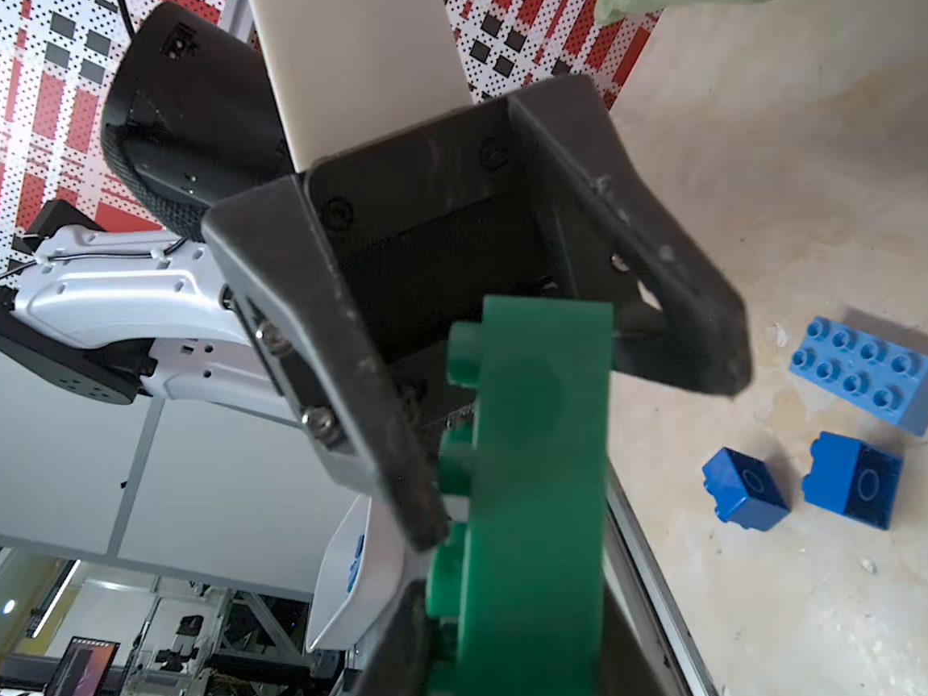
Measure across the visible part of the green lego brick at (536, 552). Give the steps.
Physical span ≈ 2.5 cm
Opposite edges: (439, 548), (603, 556)
Span in pixels = √((603 − 439)² + (556 − 548)²) = 164 px
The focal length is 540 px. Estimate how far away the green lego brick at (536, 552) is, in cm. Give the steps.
Depth = focal length × physical span ÷ span in pixels = 540 × 2.5 ÷ 164 = 8.2 cm
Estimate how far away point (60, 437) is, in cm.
82.1
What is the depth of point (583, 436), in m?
0.084
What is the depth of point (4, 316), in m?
0.331
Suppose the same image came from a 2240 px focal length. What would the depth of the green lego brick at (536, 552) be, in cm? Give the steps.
Depth = focal length × physical span ÷ span in pixels = 2240 × 2.5 ÷ 164 = 34.1 cm
